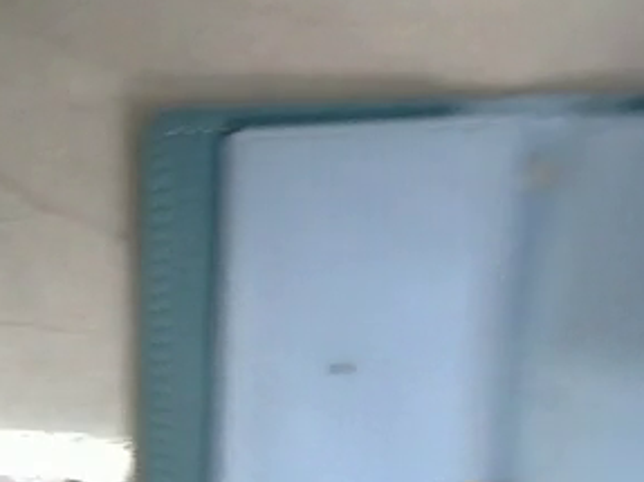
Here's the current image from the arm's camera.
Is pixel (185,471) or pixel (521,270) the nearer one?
pixel (185,471)
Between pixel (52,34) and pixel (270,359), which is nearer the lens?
pixel (52,34)
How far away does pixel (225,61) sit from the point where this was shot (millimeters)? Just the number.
143
